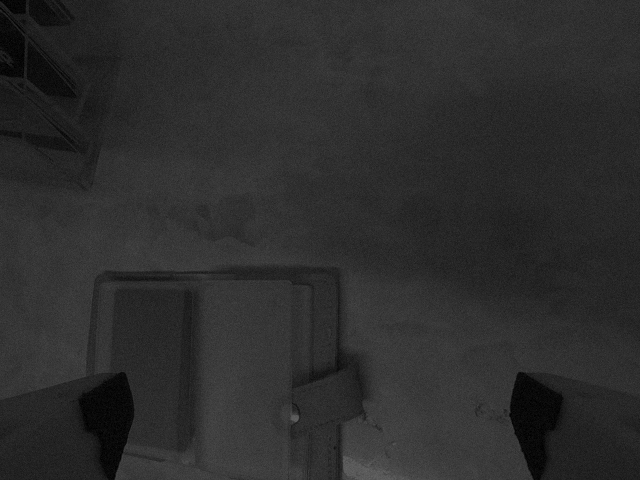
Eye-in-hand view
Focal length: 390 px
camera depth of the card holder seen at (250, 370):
20cm.
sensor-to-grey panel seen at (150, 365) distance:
22cm.
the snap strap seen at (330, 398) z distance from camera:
18cm.
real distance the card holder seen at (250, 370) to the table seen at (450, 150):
15cm.
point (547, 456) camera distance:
8cm.
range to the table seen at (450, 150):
18cm.
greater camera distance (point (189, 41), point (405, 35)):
Point (189, 41).
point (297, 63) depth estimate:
22cm.
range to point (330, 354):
19cm.
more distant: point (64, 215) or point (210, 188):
Point (64, 215).
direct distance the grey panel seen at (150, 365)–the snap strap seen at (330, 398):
11cm.
